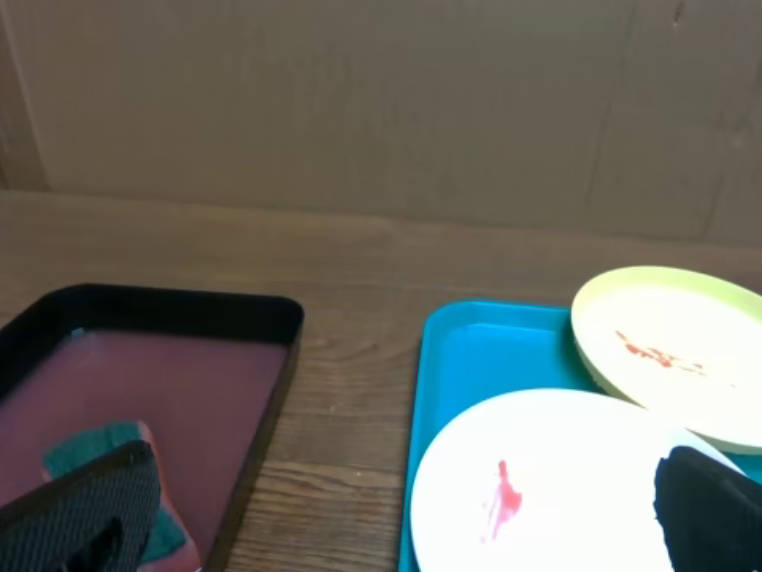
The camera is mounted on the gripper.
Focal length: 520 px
Please estimate the fingertips' distance from the yellow-green plate @ (696, 350). Answer in mm.
Something like 378 millimeters.
What's the distance from my viewpoint to the white plate @ (564, 447) in mm?
It's 318 millimeters away.
How far must the end effector move forward until its tips are level with the tray @ (497, 343) in mm?
Looks like 279 millimeters.
